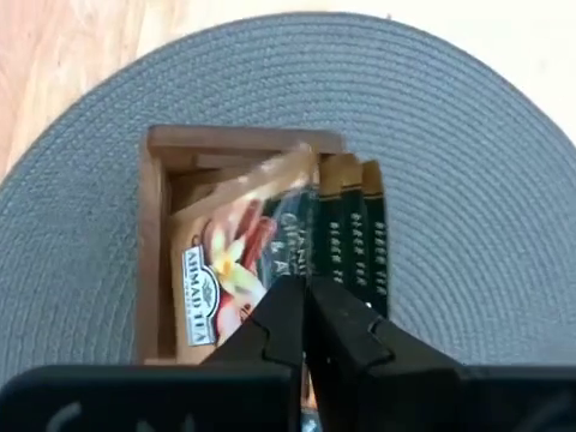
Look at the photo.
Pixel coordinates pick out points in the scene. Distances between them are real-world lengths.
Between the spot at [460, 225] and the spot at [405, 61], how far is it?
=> Measured point to point, the spot at [405, 61] and the spot at [460, 225] are 9.5cm apart.
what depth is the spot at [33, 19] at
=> The distance between the camera and the spot at [33, 19] comes out to 18.0cm.
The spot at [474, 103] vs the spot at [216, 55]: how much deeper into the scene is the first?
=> The distance from the camera to the spot at [474, 103] exceeds that to the spot at [216, 55] by 3.0cm.
